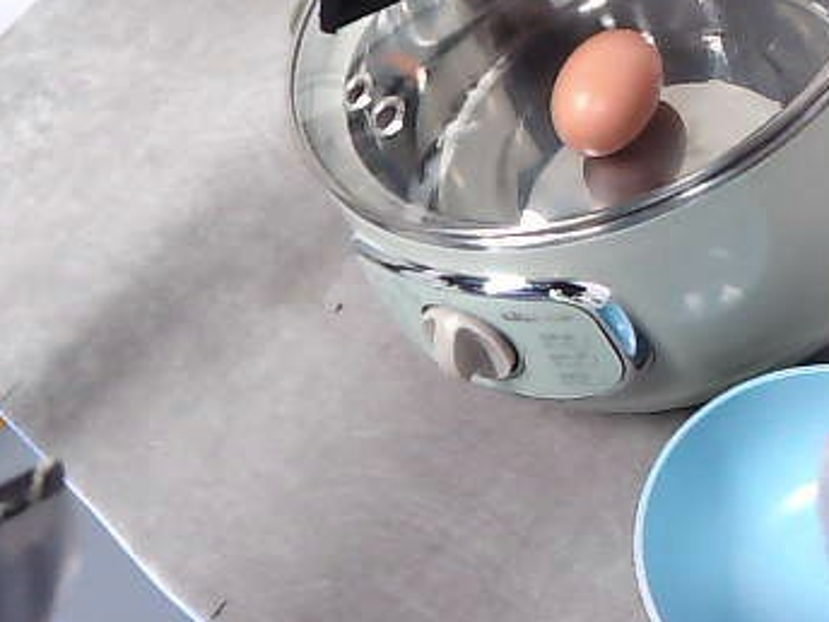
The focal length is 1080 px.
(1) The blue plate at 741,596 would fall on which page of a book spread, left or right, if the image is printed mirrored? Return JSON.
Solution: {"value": "left"}
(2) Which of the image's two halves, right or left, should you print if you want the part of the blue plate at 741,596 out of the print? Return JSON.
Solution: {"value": "left"}
